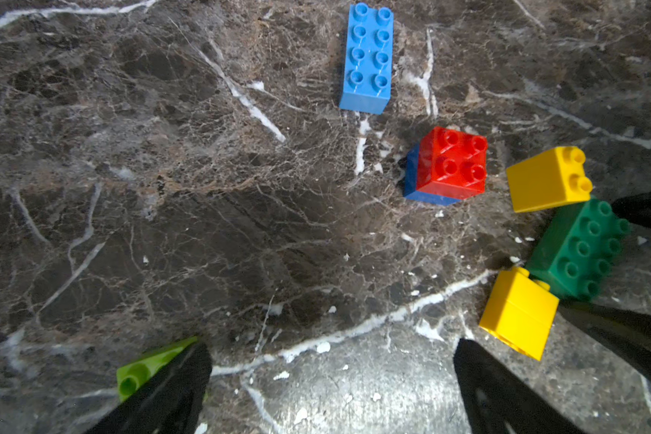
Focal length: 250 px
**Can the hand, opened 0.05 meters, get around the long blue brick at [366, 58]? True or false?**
True.

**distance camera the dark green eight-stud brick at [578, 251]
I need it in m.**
About 0.164 meters.

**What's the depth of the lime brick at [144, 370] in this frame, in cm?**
About 12.3 centimeters.

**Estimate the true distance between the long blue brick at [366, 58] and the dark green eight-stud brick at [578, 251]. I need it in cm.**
About 18.1 centimeters.

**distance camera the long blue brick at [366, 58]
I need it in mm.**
About 169 millimeters.

